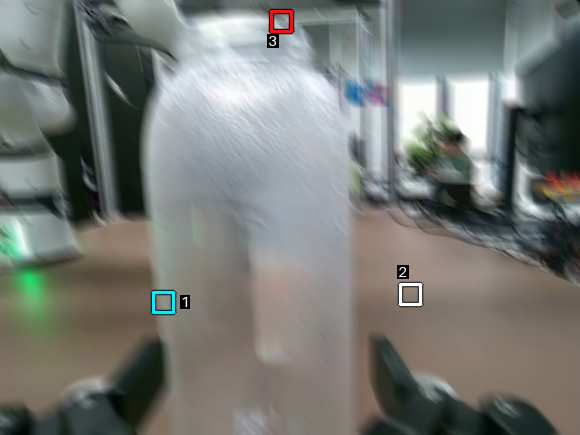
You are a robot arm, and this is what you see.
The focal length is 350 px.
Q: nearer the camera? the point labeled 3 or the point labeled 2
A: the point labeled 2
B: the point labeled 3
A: B
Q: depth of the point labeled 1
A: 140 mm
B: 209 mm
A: A
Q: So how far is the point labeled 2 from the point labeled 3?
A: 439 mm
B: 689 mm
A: A
